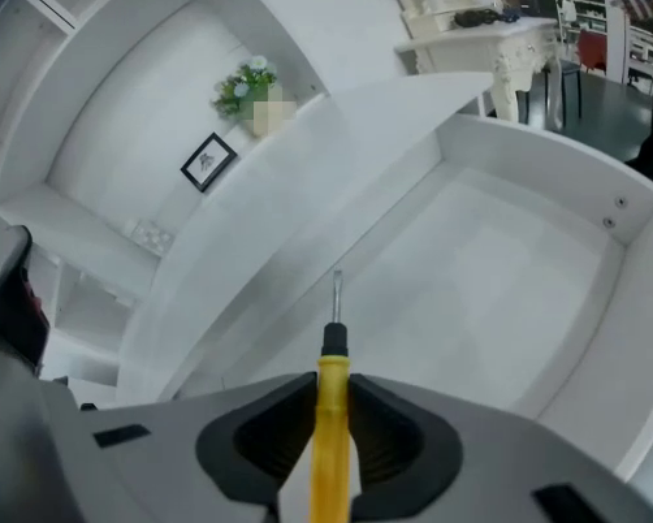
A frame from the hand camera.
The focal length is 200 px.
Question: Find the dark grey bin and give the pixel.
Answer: I can't see the dark grey bin here.

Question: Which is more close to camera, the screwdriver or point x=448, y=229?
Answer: The screwdriver.

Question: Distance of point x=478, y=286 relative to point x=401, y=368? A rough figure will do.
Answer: 5in.

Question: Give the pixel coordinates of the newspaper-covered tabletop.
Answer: I can't see the newspaper-covered tabletop here.

